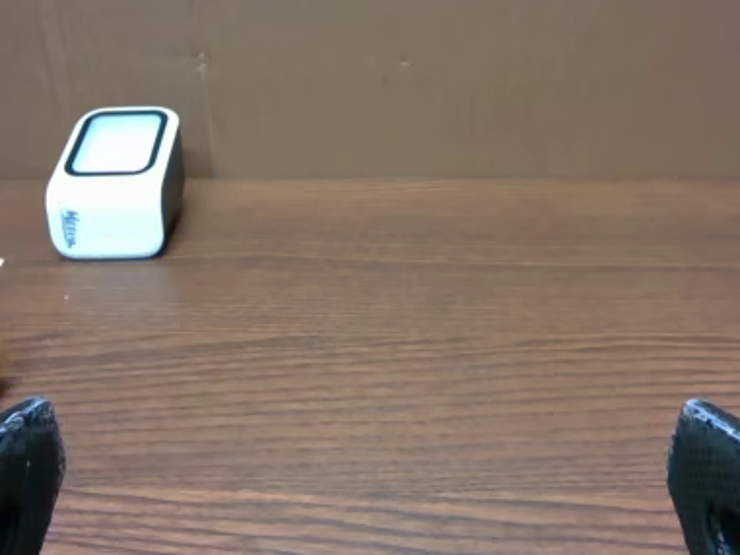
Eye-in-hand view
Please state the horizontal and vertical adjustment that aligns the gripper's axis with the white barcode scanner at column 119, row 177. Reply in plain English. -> Shift 7.5 inches left and 4.5 inches down.
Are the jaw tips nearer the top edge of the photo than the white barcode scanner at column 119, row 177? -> No.
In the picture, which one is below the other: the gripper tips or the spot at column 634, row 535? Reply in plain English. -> In the picture, the spot at column 634, row 535 is below the gripper tips.
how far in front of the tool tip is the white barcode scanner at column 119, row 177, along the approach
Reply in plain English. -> Close to 15.0 inches.
